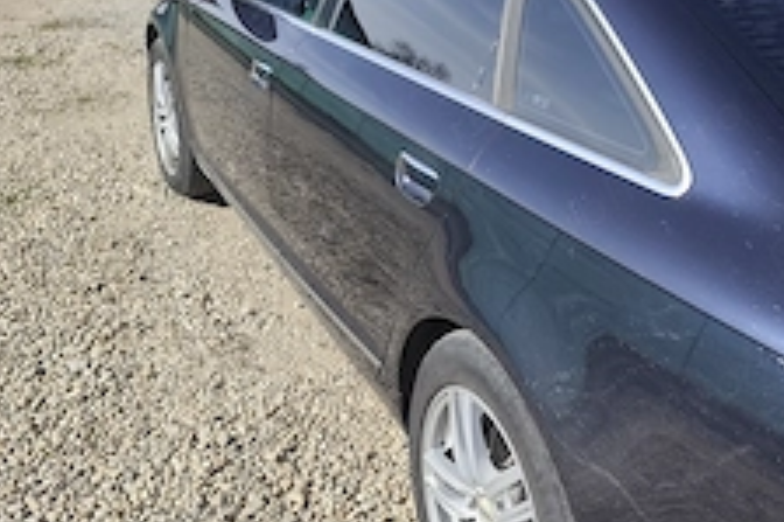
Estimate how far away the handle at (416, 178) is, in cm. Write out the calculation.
Edge pixels: (394, 167), (436, 194)
Physical span ≈ 9.2 cm
Apparent span = √((436 - 394)² + (194 - 167)²) = 50 px
Focal length ≈ 930 px
Distance = focal length × physical span / apparent span = 930 × 9.2 / 50 = 171.1 cm
